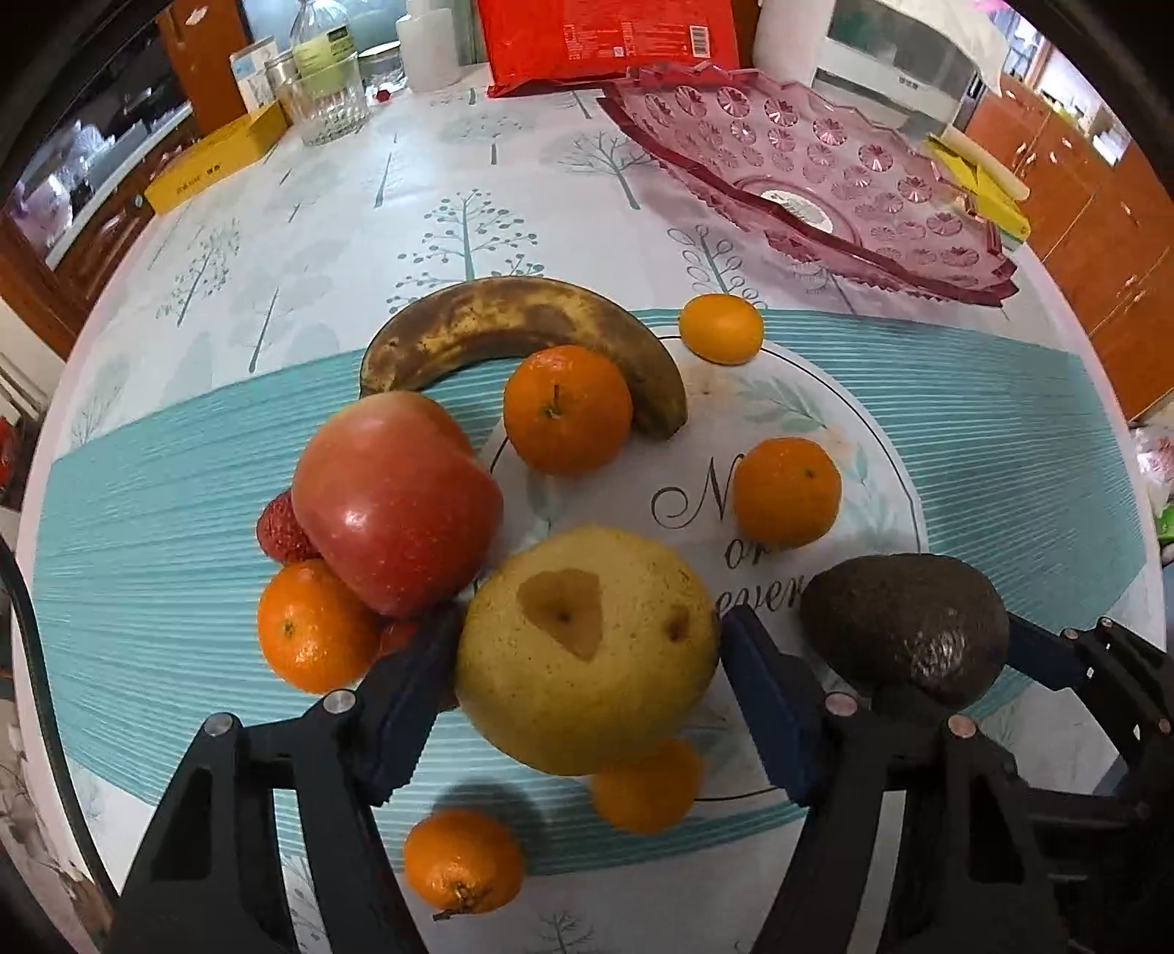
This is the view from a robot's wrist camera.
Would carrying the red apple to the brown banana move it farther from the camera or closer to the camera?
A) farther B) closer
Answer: A) farther
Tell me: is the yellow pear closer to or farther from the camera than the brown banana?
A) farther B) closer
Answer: B) closer
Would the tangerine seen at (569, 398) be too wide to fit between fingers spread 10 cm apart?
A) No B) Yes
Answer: A) No
